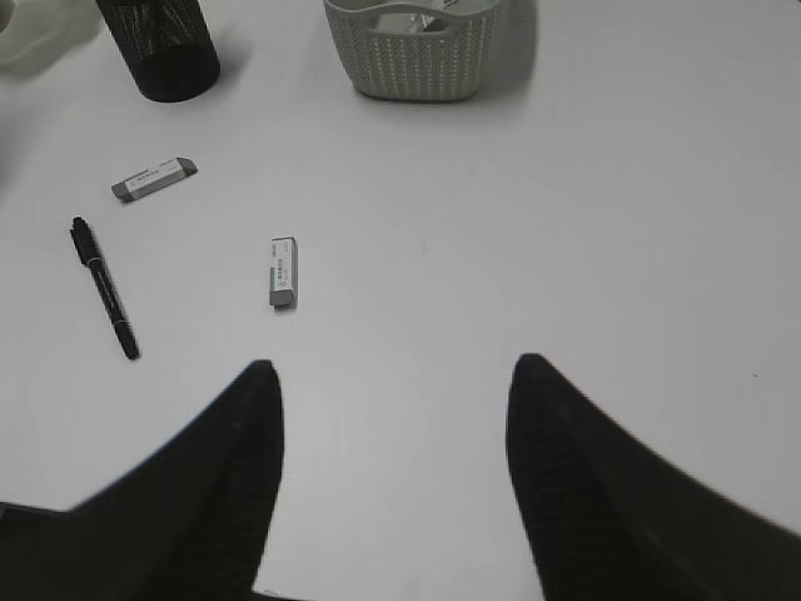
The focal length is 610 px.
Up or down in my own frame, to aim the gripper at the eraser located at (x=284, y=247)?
You'd move down.

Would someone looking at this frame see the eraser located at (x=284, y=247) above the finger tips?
Yes.

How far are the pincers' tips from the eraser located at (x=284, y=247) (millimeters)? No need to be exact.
That's about 324mm.

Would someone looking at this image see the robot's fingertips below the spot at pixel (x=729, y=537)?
No.

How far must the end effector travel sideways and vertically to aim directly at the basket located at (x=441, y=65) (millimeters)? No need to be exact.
About 42mm to the right and 24mm up.

